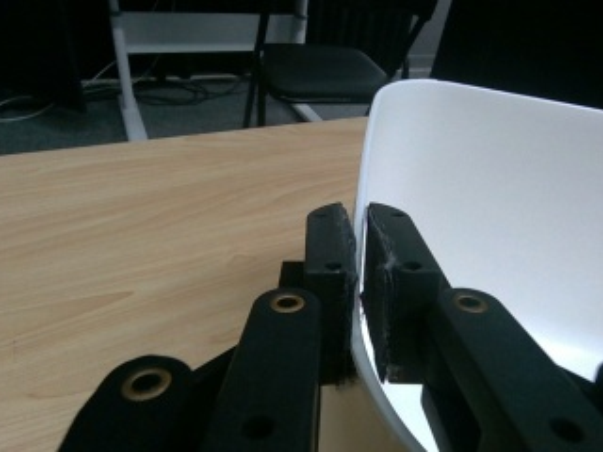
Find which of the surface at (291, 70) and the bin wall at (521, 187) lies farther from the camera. surface at (291, 70)
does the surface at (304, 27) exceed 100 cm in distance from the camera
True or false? true
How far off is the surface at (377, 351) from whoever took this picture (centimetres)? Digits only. 8.3
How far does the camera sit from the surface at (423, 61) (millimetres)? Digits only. 2307
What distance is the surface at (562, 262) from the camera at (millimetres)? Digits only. 222
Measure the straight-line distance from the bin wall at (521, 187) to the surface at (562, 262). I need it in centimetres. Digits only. 5.2
